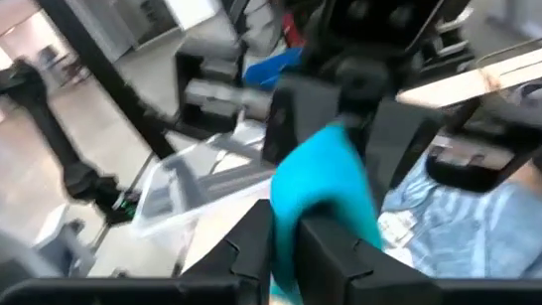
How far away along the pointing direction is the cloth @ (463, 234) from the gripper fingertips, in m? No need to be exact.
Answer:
0.20 m.
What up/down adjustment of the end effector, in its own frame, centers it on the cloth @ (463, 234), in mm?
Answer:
Down 144 mm.
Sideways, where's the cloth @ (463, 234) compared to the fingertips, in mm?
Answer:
Right 223 mm.
